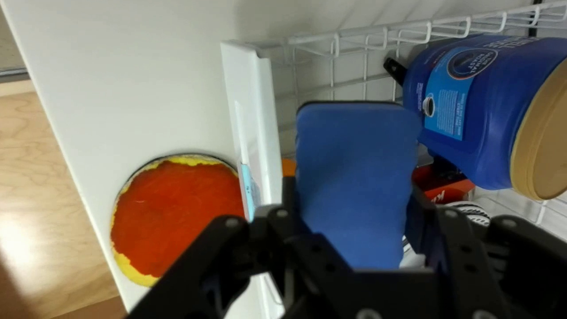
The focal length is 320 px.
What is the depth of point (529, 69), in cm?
29.0
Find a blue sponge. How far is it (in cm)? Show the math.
Location: (357, 135)
Endpoints: (296, 183), (411, 186)
Apparent size = √((411 − 296)² + (186 − 183)²) = 115 px
Physical size ≈ 5.2 cm
Distance from the camera = focal length × physical size ÷ apparent size = 320 × 5.2 ÷ 115 = 14.5 cm
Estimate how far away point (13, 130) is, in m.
0.406
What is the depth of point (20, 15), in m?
0.244
